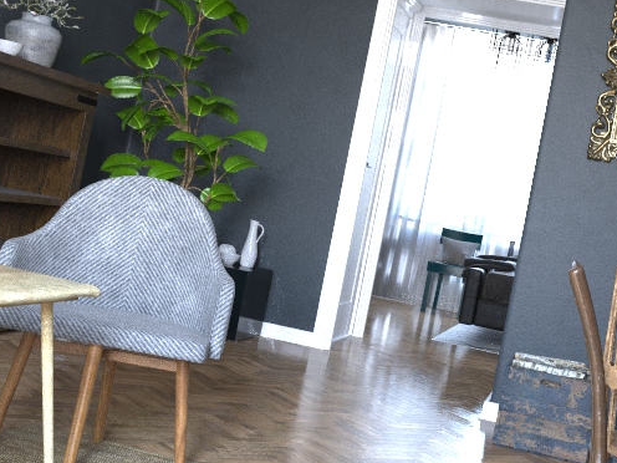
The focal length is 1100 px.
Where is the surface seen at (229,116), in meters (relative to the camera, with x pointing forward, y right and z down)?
(5.70, -0.40, -0.59)

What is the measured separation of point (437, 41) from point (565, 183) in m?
6.10

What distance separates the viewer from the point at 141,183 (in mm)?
3403

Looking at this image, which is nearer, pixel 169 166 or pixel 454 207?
pixel 169 166

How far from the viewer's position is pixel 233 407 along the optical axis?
169 inches

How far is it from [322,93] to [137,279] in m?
3.28

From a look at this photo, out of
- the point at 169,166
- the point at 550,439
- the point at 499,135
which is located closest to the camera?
the point at 550,439

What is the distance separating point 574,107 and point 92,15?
266cm

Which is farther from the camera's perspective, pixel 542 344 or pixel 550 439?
pixel 542 344

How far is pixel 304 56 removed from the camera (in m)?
6.49

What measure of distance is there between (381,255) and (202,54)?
4.75m

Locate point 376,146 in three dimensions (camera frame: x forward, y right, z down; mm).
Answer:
(6989, 431, -542)

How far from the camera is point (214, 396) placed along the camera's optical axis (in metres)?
4.44

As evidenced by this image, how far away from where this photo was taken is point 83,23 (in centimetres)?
593

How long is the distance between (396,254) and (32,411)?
746cm

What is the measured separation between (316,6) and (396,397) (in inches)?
98.0

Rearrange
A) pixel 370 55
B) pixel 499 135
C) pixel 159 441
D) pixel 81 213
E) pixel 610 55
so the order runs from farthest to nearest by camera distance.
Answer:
pixel 499 135 > pixel 370 55 > pixel 610 55 > pixel 159 441 > pixel 81 213

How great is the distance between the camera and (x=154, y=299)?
11.0ft

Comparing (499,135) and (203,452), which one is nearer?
(203,452)

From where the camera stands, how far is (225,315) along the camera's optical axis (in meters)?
3.09

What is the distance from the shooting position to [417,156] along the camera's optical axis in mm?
10882

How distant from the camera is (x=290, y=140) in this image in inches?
256

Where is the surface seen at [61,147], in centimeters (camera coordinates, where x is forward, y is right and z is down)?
(533, -116, -40)
